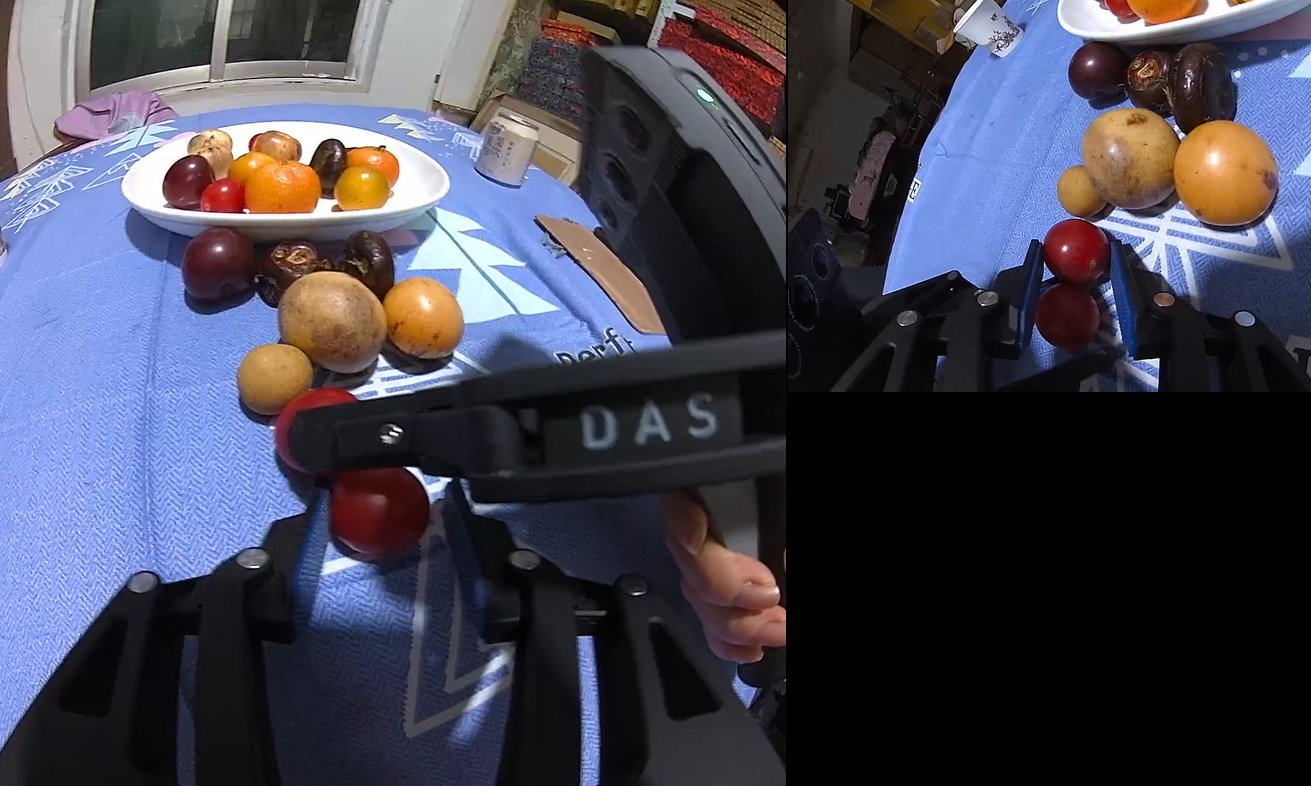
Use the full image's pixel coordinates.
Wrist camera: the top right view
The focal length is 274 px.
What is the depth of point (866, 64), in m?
3.17
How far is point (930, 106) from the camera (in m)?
1.97
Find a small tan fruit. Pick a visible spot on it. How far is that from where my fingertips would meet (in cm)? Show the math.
Where the fingertips would meet: at (1079, 254), depth: about 12.9 cm
Small tan fruit: at (1080, 189), depth: about 12.9 cm
Ahead = object depth - fingertip depth = 12.9 - 12.9 = 0.0 cm
Right of the fingertips: about 0.1 cm
Down from the fingertips: about -3.2 cm
Total distance = sqrt(ahead^2 + right^2 + down^2) = sqrt(0.0^2 + 0.1^2 + (-3.2)^2) = 3.2 cm
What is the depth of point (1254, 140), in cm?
7.6
